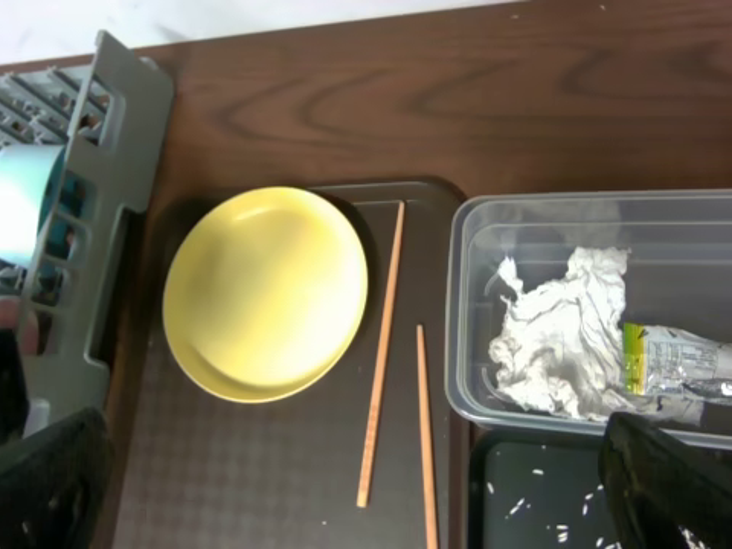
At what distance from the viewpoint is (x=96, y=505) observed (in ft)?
0.297

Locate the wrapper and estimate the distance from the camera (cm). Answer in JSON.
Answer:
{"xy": [720, 366], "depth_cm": 30.8}

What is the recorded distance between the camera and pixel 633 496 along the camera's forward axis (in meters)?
0.086

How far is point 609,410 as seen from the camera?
0.322 m

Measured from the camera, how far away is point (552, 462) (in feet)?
1.111

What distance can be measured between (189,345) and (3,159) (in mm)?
212

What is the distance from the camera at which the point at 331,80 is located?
48.1 centimetres

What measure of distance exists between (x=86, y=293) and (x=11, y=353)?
12.8 centimetres

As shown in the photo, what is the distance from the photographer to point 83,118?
1.398ft

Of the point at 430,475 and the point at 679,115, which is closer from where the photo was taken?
the point at 430,475

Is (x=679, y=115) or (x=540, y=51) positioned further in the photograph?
(x=540, y=51)

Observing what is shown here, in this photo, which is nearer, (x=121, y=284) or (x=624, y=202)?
(x=624, y=202)

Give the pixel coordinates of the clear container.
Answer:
(476,307)

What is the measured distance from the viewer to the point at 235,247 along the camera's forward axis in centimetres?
44.9

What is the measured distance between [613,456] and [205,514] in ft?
1.227

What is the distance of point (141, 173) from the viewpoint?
484 millimetres

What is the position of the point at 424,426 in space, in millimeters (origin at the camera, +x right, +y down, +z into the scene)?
(43, 111, 364)

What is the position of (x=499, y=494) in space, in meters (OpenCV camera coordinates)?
(0.091, 0.151, 0.341)

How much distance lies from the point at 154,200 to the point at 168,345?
0.503 ft
